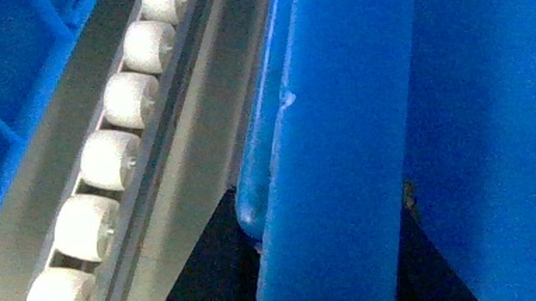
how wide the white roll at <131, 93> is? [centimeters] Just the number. 2.7
